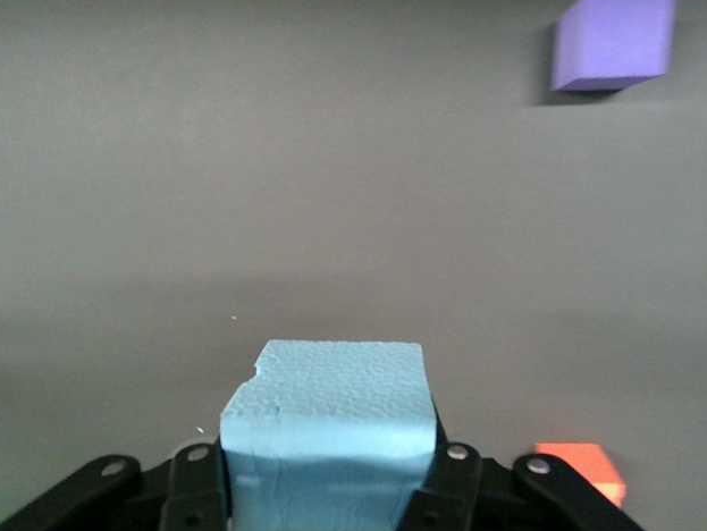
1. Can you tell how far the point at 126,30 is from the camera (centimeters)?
Depth: 42.5 centimeters.
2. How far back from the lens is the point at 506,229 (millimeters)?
Somewhere near 420 millimeters.
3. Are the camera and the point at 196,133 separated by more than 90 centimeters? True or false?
False
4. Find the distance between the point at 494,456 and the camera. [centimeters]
Its depth is about 47.1 centimeters.
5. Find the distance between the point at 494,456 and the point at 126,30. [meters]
Around 0.575 meters, point to point.
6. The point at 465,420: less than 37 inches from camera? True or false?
True
